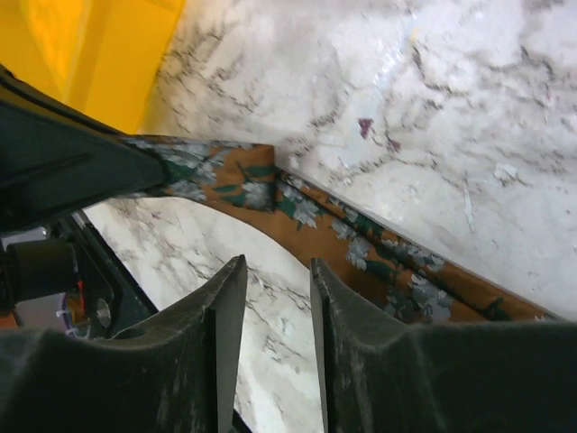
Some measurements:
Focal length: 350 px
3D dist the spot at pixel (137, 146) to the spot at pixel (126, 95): 11.0 centimeters
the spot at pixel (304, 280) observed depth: 19.5 centimeters
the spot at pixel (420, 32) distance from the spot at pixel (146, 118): 22.6 centimeters
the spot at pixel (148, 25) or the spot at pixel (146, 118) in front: The spot at pixel (148, 25)
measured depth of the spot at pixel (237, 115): 21.9 centimeters
